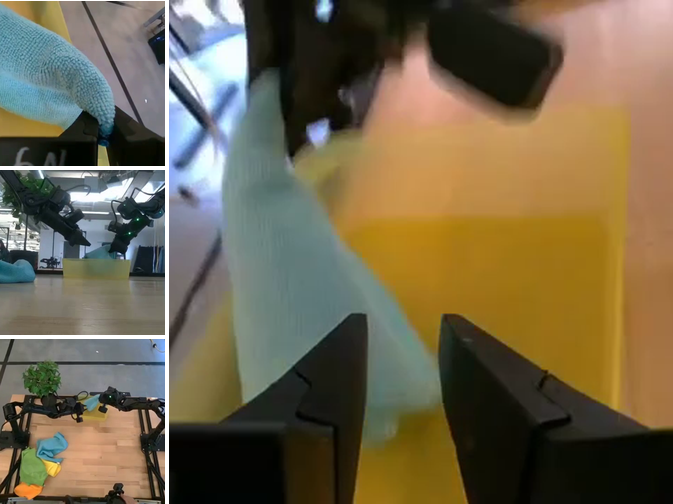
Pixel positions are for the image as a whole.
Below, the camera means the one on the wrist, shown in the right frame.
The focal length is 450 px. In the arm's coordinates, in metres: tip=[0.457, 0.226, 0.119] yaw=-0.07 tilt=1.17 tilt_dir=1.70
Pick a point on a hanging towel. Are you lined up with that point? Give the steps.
Hanging towel: pixel (292, 266)
Going straight down, the gripper lands at: (516, 486)
Error right in the image ≈ -0.056 m
Error up in the image ≈ 0.064 m
Image right, in the arm's axes = (cos(yaw), sin(yaw)) = (cos(-0.07), sin(-0.07)) = (0.998, -0.070)
Image up, in the arm's axes = (-sin(yaw), cos(yaw)) = (0.070, 0.998)
Move = error right · image right + error up · image up = -0.056 · (0.998, -0.070) + 0.064 · (0.070, 0.998) = (-0.051, 0.068) m
Target = tip + move = (0.457, 0.226) + (-0.051, 0.068) = (0.406, 0.294) m
Distance to move = √((-0.051)² + 0.068²) = 0.085 m
Lined up (within 0.02 m)? 0.085 ≥ 0.02, so no
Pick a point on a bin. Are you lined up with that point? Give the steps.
Bin: pixel (516, 280)
Going straight down, the gripper lands at: (516, 486)
Error right in the image ≈ 0.024 m
Error up in the image ≈ 0.101 m
Image right, in the arm's axes = (cos(yaw), sin(yaw)) = (cos(-0.07), sin(-0.07)) = (0.998, -0.070)
Image up, in the arm's axes = (-sin(yaw), cos(yaw)) = (0.070, 0.998)
Move = error right · image right + error up · image up = 0.024 · (0.998, -0.070) + 0.101 · (0.070, 0.998) = (0.031, 0.099) m
Target = tip + move = (0.457, 0.226) + (0.031, 0.099) = (0.488, 0.325) m
Distance to move = √(0.031² + 0.099²) = 0.104 m
Lined up (within 0.02 m)? 0.104 ≥ 0.02, so no
